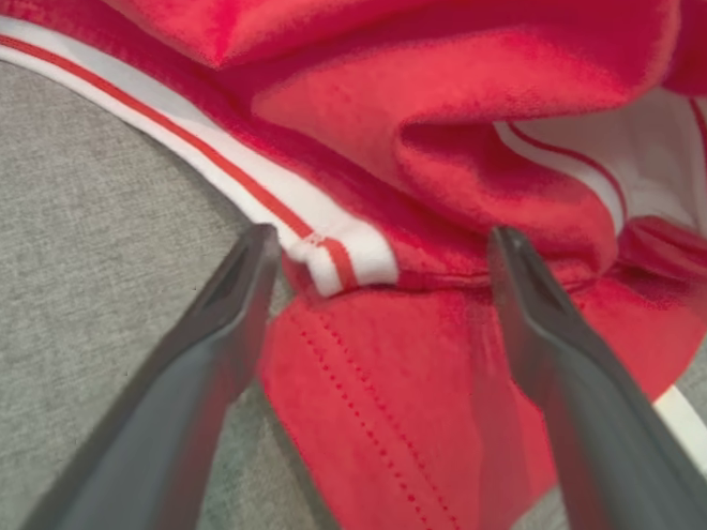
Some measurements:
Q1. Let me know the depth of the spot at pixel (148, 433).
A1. 2.7 inches

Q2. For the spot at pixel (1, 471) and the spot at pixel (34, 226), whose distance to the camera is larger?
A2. the spot at pixel (34, 226)

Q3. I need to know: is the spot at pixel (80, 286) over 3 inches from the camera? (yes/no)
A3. yes

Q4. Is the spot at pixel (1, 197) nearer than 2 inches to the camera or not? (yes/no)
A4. no

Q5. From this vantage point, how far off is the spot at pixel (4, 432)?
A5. 4.1 inches

